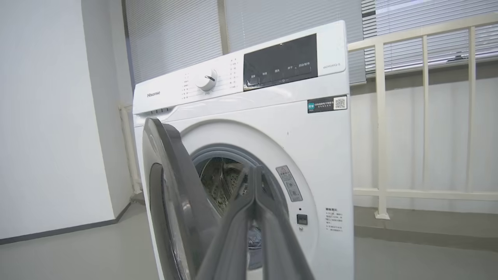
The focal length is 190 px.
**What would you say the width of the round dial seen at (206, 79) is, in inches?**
1.8 inches

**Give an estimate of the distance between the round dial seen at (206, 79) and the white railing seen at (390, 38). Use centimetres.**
98.9 centimetres

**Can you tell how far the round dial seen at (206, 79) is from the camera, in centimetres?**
41.5 centimetres

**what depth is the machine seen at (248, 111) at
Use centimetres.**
39.2 centimetres

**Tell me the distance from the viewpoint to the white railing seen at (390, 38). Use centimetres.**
89.6 centimetres

